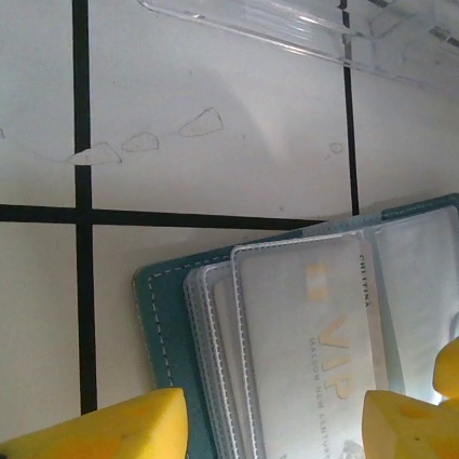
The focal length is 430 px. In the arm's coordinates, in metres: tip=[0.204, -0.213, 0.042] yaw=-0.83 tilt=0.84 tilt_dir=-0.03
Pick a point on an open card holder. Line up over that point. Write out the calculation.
Open card holder: pixel (166, 351)
Spot straight below the gripper: (208, 389)
Offset right in the picture ≈ -0.012 m
Offset up in the picture ≈ 0.011 m
Picture right, in the arm's axes = (cos(yaw), sin(yaw)) = (cos(-0.83), sin(-0.83)) = (0.675, -0.738)
Picture up, in the arm's axes = (-sin(yaw), cos(yaw)) = (0.738, 0.675)
Move = offset right · picture right + offset up · picture up = -0.012 · (0.675, -0.738) + 0.011 · (0.738, 0.675) = (0.000, 0.016) m
New position = tip + move = (0.204, -0.213) + (0.000, 0.016) = (0.204, -0.197) m
Distance to move = √(0.000² + 0.016²) = 0.016 m
Lined up already (within 0.02 m)? 0.016 < 0.02, so yes
